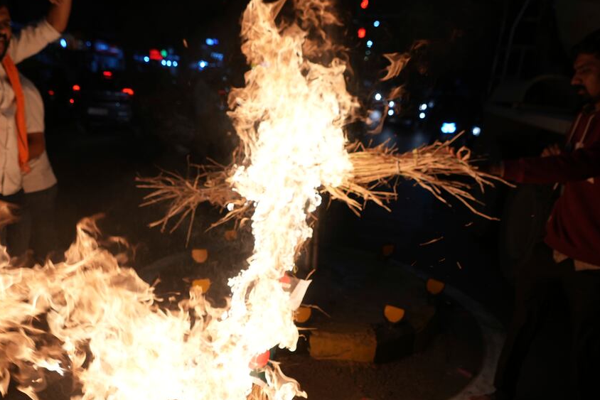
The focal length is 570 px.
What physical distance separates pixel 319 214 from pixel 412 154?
1.81 m

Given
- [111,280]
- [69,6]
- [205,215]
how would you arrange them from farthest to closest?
1. [205,215]
2. [69,6]
3. [111,280]

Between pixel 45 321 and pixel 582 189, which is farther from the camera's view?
pixel 45 321

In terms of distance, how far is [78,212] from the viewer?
9.37 meters

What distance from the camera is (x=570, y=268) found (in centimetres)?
391

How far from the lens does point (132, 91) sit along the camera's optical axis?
17.2 metres

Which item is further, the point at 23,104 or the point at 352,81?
the point at 352,81

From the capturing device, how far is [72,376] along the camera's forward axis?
179 inches

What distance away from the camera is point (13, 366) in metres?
4.62

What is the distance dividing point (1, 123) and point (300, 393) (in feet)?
10.3

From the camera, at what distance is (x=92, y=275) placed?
3.38 metres

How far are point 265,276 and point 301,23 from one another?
8.35 feet

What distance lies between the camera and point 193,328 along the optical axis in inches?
136

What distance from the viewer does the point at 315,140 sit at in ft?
11.8

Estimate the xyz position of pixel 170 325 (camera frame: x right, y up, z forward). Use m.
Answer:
(-0.77, -0.75, 3.27)

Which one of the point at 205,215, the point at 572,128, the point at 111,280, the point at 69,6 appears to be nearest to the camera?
the point at 111,280

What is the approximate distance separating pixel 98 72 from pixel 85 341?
17.0 meters

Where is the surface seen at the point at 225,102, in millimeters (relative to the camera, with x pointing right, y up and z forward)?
(-1556, 1974, 11899)

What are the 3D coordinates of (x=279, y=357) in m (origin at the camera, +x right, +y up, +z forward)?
(-0.20, -1.45, 5.08)

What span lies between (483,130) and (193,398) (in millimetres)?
8052

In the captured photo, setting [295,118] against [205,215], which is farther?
[205,215]

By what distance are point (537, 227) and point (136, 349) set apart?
463 cm

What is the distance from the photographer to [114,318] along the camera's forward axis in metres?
3.18
